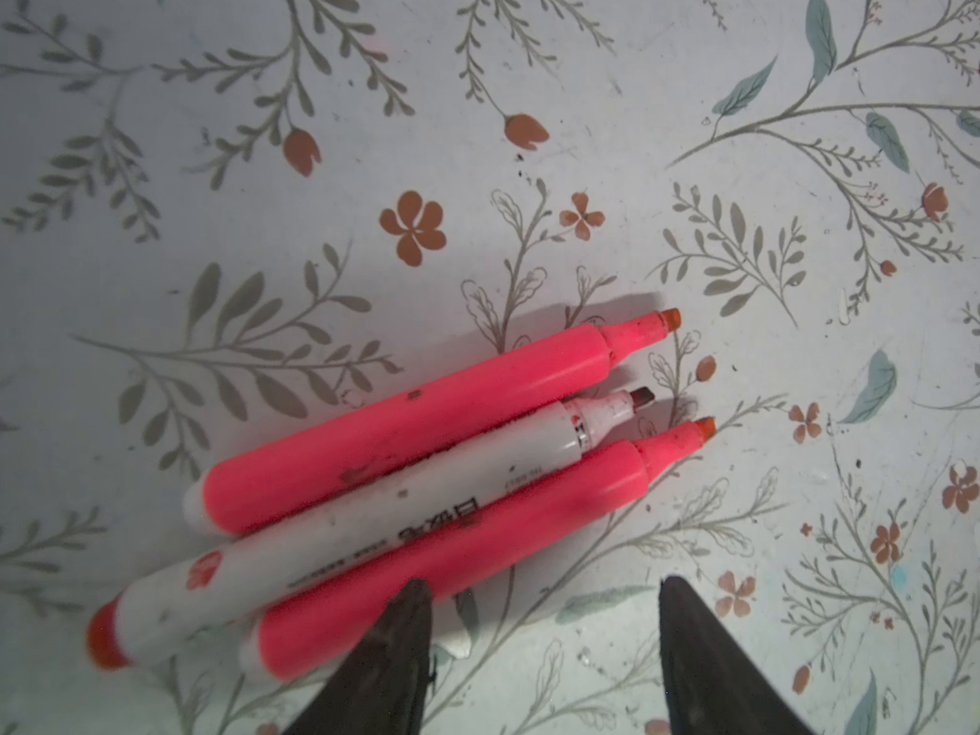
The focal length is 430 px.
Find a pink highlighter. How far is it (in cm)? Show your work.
Location: (276, 480)
Opposite edges: (185, 516), (678, 325)
Span in the image = √((678 − 185)² + (516 − 325)²) = 529 px
Actual span ≈ 12.1 cm
Depth = focal length × actual span / span in the image = 430 × 12.1 / 529 = 9.8 cm
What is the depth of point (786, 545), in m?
0.134
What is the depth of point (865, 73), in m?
0.142
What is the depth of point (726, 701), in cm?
6.1
